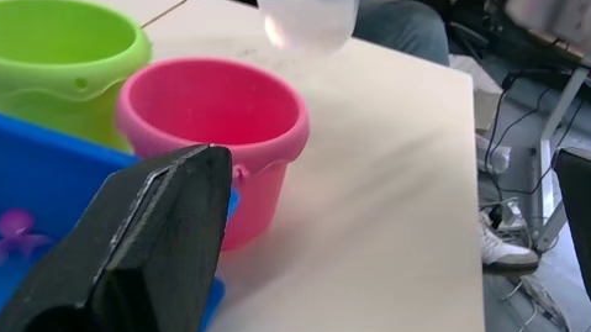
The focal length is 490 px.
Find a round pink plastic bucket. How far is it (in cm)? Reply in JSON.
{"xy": [272, 119], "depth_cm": 34.9}
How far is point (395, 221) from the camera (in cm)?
40.2
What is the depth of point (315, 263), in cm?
34.0
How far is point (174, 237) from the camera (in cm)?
6.8
